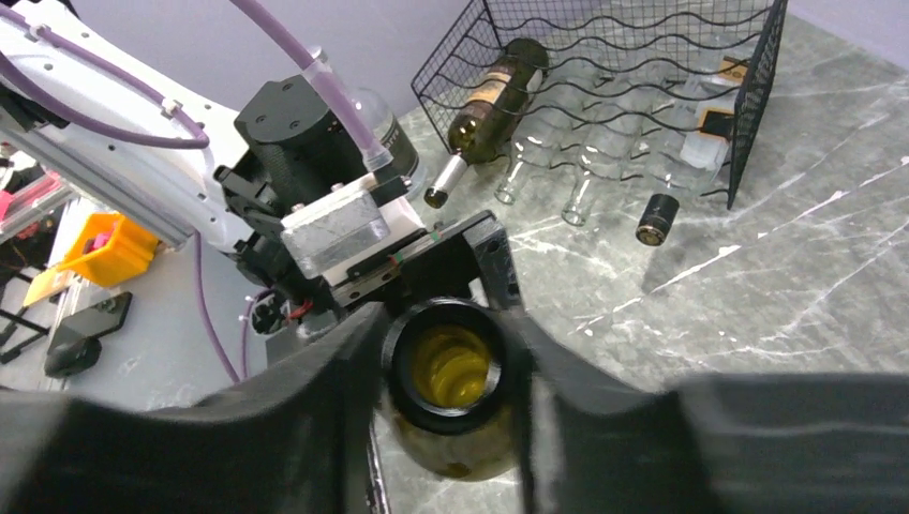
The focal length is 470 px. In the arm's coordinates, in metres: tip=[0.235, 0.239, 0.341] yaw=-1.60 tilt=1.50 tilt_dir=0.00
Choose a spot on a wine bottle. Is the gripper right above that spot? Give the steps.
Wine bottle: pixel (449, 356)
Where the gripper would land: (583, 487)
Offset right in the picture ≈ 0.007 m, after correcting for the viewing angle (in raw pixels, the point is left of the landing spot)
Offset up in the picture ≈ -0.021 m, after correcting for the viewing angle (in raw pixels, the point is above the landing spot)
Picture right, in the arm's axes = (cos(yaw), sin(yaw)) = (cos(-1.60), sin(-1.60)) = (-0.029, -1.000)
Picture up, in the arm's axes = (-sin(yaw), cos(yaw)) = (1.000, -0.029)
Move = offset right * picture right + offset up * picture up = 0.007 * (-0.029, -1.000) + (-0.021) * (1.000, -0.029) = (-0.021, -0.006) m
New position = tip + move = (0.235, 0.239) + (-0.021, -0.006) = (0.214, 0.233) m
Distance to move = sqrt((-0.021)^2 + (-0.006)^2) = 0.022 m
Lined up (within 0.02 m)? 0.022 >= 0.02, so no
